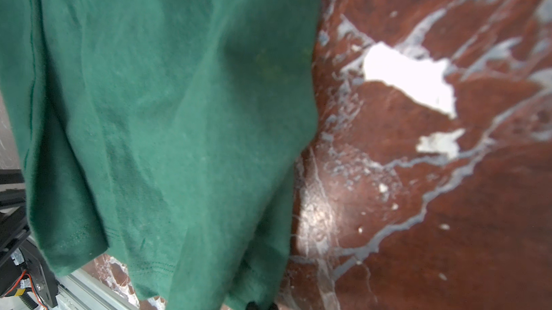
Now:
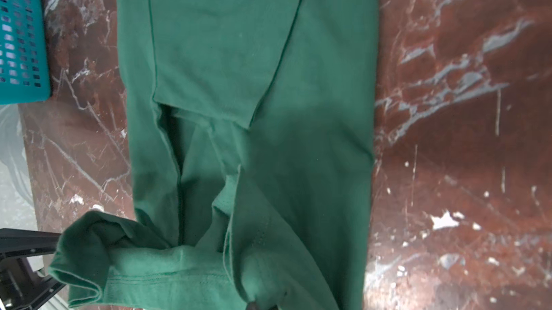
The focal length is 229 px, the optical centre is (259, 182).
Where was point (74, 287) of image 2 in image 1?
moved
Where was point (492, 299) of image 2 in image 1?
out of view
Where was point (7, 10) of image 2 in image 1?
out of view
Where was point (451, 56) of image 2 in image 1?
out of view
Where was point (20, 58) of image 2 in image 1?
out of view
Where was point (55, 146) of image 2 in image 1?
out of view
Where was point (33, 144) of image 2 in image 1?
out of view
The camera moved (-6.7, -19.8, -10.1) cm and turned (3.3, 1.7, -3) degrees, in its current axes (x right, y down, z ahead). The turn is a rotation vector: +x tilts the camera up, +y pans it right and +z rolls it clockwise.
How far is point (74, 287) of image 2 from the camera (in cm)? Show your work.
Match in image 1: it moved, so can't triangulate
Estimated depth ~ 17.4 cm
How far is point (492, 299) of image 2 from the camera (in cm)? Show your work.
Match in image 1: out of view, so can't triangulate
Estimated depth ~ 13.1 cm
